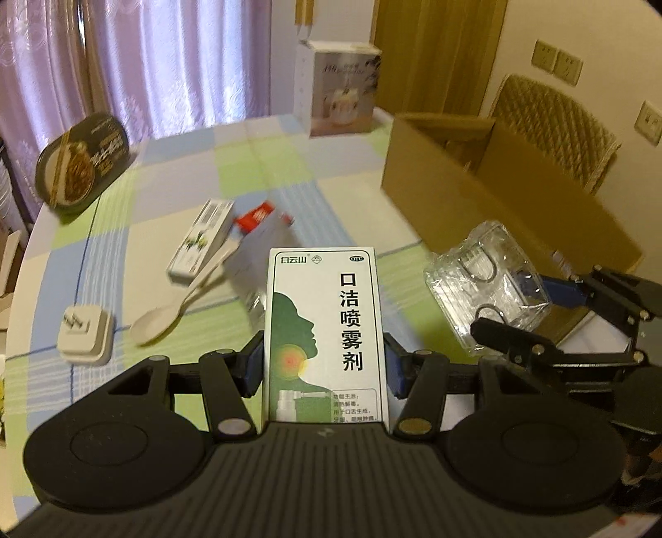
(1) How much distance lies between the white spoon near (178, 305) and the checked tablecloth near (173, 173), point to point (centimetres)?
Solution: 26.4 cm
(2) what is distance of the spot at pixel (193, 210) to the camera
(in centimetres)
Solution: 38.4 cm
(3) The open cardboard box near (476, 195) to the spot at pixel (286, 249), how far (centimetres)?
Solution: 21.0 cm
